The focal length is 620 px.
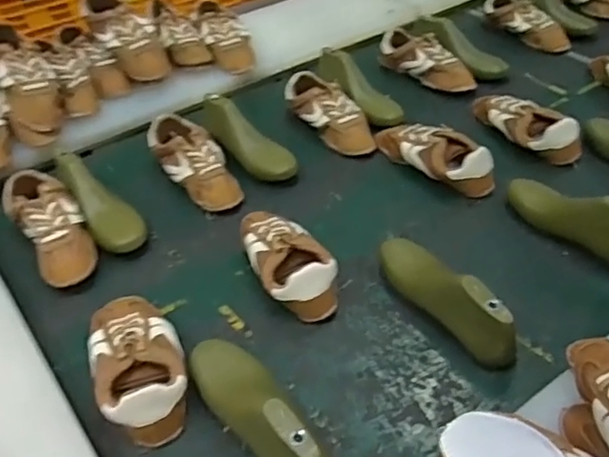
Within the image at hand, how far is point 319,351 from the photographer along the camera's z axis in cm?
78.0

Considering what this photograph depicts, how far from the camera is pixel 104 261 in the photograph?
0.931m

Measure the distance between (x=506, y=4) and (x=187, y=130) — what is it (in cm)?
81.7

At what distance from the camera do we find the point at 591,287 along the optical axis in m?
0.874

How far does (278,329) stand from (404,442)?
22.7 cm

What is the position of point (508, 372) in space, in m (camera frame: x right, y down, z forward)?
(0.250, 0.177, 0.729)

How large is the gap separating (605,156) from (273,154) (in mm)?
592

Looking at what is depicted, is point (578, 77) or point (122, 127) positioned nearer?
point (122, 127)

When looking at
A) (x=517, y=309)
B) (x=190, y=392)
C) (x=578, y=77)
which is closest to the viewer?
(x=190, y=392)

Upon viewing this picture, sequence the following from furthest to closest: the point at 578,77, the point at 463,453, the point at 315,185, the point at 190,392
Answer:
1. the point at 578,77
2. the point at 315,185
3. the point at 190,392
4. the point at 463,453

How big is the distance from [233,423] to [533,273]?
523mm

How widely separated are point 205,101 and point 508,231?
0.570m

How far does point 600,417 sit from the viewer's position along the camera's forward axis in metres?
0.544

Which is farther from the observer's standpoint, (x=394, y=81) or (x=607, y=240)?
(x=394, y=81)

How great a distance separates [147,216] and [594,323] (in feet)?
2.328

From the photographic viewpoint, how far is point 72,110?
1.155 meters

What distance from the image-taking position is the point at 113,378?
71.8 centimetres

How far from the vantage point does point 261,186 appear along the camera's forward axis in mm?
1050

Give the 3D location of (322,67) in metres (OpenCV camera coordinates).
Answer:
(0.039, -0.318, 1.248)

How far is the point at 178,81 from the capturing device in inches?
46.84

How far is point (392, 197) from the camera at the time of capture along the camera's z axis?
1.010 m

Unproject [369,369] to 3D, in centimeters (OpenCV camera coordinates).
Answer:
(8.1, 17.6, 75.7)
